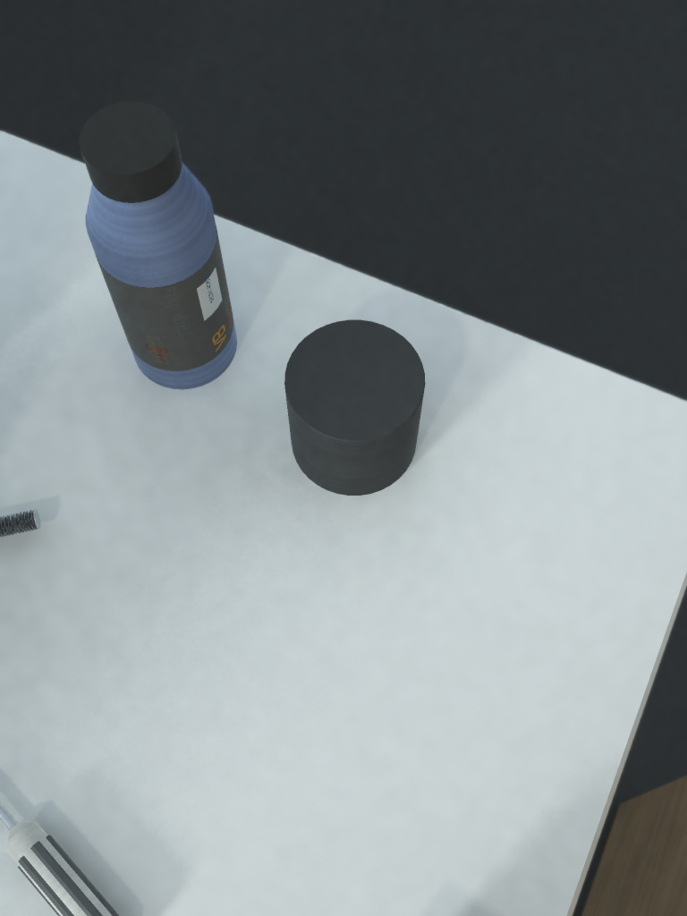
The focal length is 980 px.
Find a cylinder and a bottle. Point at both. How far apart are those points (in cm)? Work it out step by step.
Cylinder: at (354, 405), depth ≈ 34.7 cm
Bottle: at (157, 246), depth ≈ 32.5 cm
Offset in the image plane ≈ 8.3 cm
Depth offset = 34.7 − 32.5 = 2.2 cm
Straight-line distance = √(offset in the image plane² + depth offset²) = √(8.3² + 2.2²) = 8.6 cm
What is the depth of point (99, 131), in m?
0.31
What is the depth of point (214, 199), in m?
1.50
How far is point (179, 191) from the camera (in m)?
0.32
